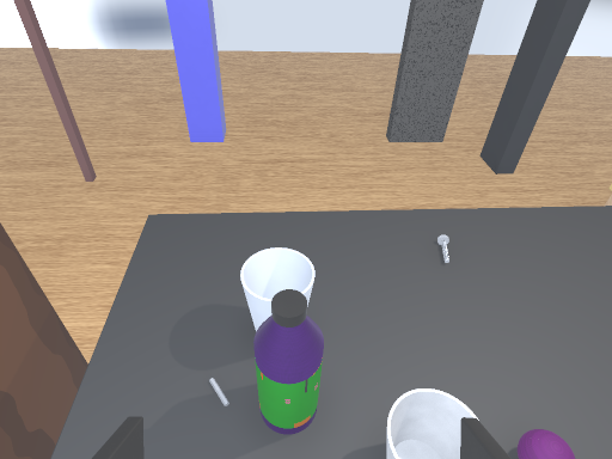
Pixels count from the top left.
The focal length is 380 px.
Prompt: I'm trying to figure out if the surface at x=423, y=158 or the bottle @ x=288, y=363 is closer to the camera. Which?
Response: The bottle @ x=288, y=363, by the look of it.

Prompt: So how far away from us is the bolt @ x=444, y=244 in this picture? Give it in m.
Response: Close to 0.626m.

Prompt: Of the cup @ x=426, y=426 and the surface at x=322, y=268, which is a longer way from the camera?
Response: The surface at x=322, y=268 is deeper.

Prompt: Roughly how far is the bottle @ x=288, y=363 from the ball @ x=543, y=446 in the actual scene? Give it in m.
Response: They're about 0.259m apart.

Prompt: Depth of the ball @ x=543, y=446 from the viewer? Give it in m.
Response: The camera is 0.356m from the ball @ x=543, y=446.

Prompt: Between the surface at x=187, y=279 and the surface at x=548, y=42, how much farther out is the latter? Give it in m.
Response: It's 1.327m deeper.

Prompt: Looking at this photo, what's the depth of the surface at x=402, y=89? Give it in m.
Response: The surface at x=402, y=89 sits about 2.421m away.

